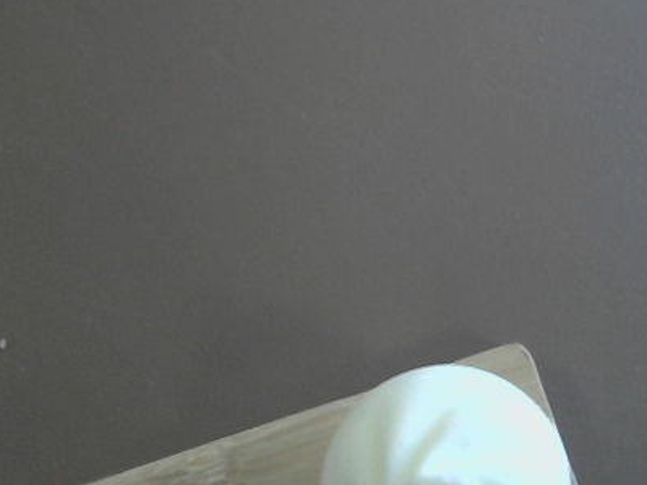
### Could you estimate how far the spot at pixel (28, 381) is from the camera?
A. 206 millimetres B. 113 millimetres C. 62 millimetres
A

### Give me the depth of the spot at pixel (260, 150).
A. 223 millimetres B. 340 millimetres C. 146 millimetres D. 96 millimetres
A

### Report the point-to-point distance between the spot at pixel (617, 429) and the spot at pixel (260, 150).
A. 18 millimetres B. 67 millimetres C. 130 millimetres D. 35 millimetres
C

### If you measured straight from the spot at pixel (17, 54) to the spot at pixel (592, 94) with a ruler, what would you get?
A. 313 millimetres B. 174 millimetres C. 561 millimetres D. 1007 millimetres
B

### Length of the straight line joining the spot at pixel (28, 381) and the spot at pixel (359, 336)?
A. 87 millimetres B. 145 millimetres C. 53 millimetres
A

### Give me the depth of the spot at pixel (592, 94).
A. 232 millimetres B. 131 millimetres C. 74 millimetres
A

